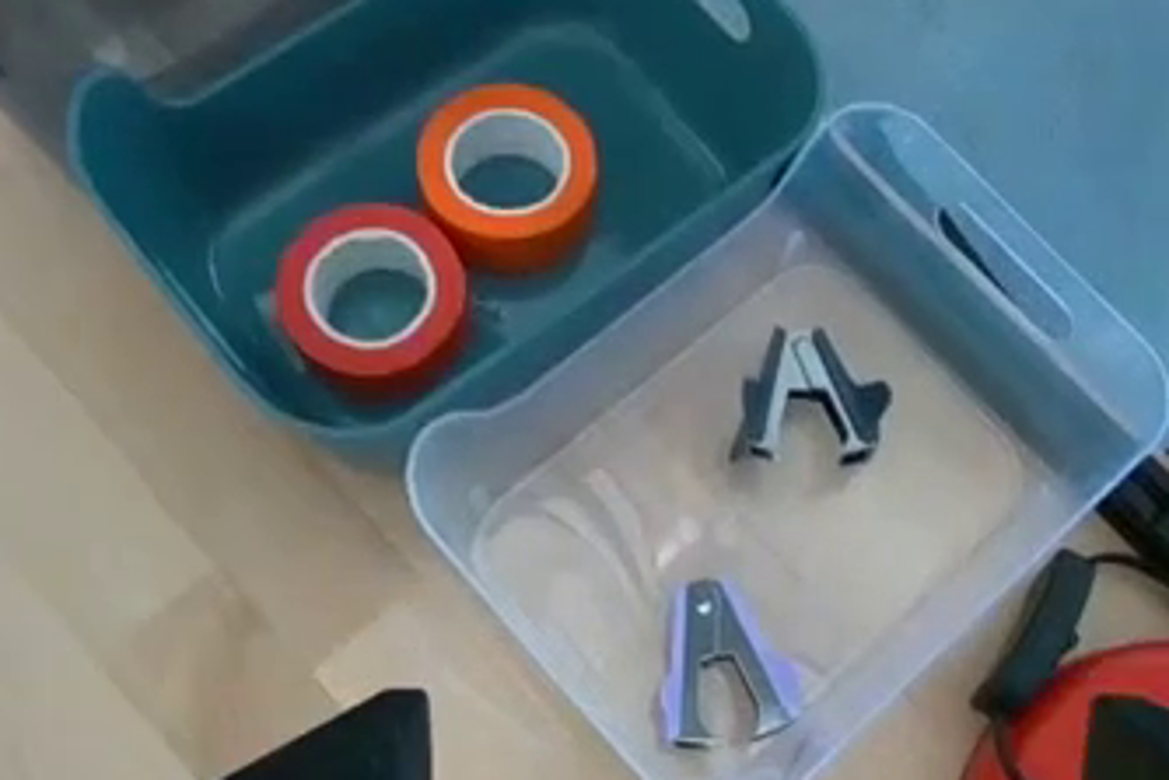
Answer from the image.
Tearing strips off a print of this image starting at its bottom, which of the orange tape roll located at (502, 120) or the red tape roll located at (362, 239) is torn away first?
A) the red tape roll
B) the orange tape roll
A) the red tape roll
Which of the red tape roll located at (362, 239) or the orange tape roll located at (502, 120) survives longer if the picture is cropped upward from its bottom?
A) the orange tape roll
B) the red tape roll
A) the orange tape roll
